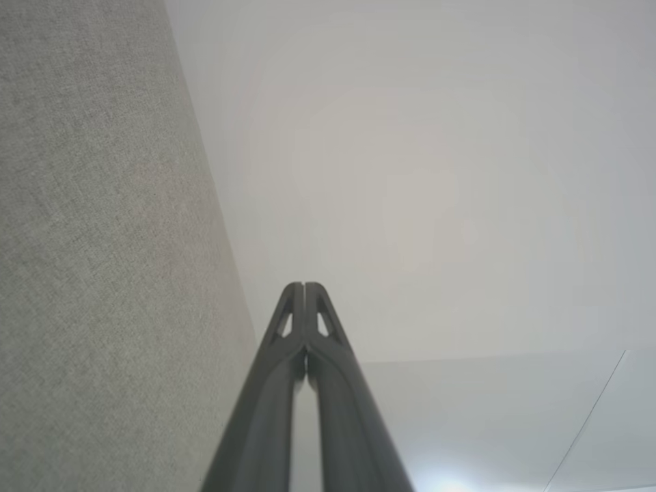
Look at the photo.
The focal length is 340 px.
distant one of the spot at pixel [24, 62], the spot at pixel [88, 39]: The spot at pixel [88, 39]
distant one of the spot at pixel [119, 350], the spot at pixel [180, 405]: The spot at pixel [180, 405]
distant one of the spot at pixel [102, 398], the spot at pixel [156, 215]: The spot at pixel [156, 215]
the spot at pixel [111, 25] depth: 209mm
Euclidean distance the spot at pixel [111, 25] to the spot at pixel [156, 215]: 133mm
